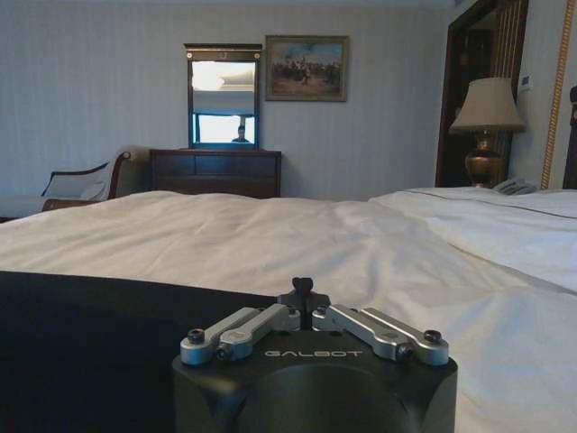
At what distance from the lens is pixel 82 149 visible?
3.563 metres

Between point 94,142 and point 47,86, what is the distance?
70.5cm

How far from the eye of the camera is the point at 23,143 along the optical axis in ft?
11.695

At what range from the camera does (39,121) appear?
3529mm

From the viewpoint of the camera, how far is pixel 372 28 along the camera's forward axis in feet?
11.057

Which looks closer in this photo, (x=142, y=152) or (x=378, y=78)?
(x=142, y=152)

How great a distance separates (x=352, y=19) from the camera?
11.018ft

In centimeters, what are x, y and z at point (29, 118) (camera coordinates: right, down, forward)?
(-257.6, -102.3, 352.8)

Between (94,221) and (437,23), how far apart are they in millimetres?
3663

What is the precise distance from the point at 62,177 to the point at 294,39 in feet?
8.758

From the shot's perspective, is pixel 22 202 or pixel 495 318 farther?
pixel 22 202

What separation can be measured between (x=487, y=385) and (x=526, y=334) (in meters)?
0.103

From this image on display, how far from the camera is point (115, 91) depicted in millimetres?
3477

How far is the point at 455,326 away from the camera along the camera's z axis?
374 mm

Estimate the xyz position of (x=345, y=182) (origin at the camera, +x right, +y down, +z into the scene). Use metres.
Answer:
(0.619, -0.378, 3.595)

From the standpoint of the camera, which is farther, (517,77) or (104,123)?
(104,123)

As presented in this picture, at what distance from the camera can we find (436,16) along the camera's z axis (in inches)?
131.92

